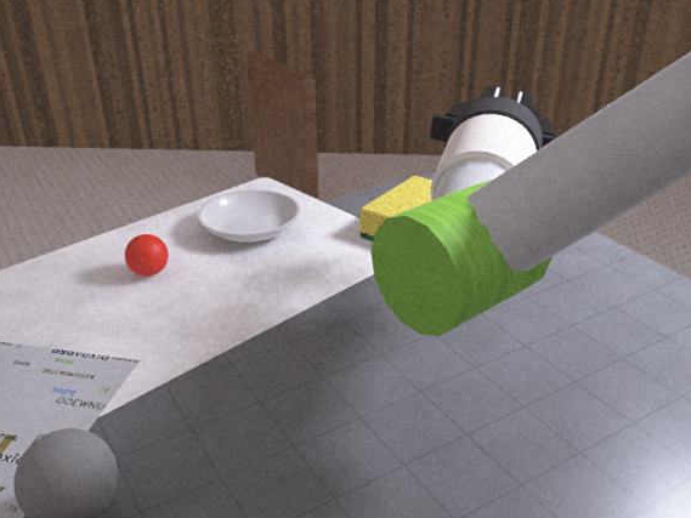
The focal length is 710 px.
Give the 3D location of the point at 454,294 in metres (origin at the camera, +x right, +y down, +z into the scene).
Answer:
(0.059, 0.019, 0.379)

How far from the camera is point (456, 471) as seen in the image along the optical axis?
0.453 m

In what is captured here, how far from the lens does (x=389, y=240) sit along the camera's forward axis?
1.341ft

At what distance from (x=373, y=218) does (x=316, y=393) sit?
0.239 metres

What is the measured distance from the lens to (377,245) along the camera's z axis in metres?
0.420

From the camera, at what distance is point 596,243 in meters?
0.716

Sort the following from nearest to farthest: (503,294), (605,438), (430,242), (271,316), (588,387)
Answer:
(430,242) < (503,294) < (605,438) < (588,387) < (271,316)

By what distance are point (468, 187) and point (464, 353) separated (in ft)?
0.570

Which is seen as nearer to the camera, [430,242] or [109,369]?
[430,242]

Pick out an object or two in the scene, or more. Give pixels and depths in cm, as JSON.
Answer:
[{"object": "ball", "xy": [146, 255], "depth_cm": 64.1}, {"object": "bowl", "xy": [249, 215], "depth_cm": 76.8}]

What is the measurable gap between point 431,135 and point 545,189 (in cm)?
19.7

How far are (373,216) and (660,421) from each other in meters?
0.327

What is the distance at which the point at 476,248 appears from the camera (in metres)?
0.383

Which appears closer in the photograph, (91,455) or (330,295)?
(91,455)

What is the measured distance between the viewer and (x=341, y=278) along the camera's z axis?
0.660 metres

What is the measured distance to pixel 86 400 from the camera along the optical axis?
51.3 centimetres

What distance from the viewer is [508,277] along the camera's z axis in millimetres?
398

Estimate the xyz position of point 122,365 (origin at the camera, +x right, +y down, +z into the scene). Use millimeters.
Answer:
(-174, 83, 549)
